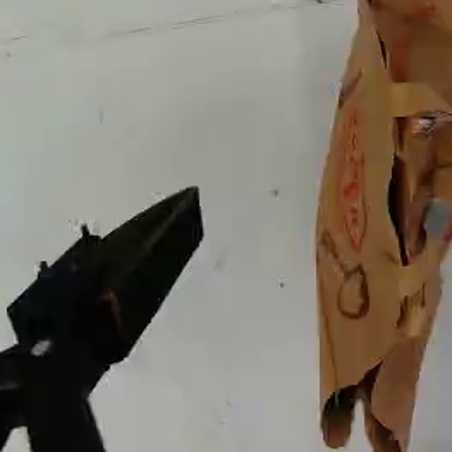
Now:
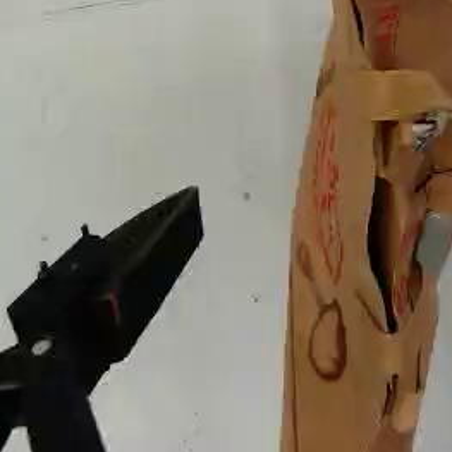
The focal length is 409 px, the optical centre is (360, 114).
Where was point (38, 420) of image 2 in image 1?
on the gripper
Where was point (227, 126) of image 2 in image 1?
[260, 132]
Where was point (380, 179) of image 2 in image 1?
[397, 157]
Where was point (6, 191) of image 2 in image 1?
[64, 187]
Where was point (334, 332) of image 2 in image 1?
[358, 287]
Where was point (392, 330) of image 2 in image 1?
[405, 264]
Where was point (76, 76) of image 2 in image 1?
[130, 88]
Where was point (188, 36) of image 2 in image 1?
[228, 55]
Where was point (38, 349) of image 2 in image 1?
on the gripper
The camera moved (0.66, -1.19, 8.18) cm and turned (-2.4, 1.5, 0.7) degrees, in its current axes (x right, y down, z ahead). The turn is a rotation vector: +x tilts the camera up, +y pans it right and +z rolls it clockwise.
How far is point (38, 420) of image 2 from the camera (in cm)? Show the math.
In image 1: it moves with the camera, so can't triangulate
Depth ≈ 8.6 cm
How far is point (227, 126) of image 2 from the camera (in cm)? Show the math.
In image 1: (260, 132)
Lens distortion: small
Corrected for the turn = (260, 132) rotated by (2.4, -1.5, -0.7) degrees = (249, 116)
Parallax in x = 249 - 227 = 22 px
Pixels from centre = 249 - 360 = -111 px
Depth = (focal length · move right - pixels from centre · move ahead) / parallax = (409 · 0.66 - (-111) · 8.18) / 22 = (269.94 - (-907.98)) / 22 = 1177.92 / 22 = 53.5 cm
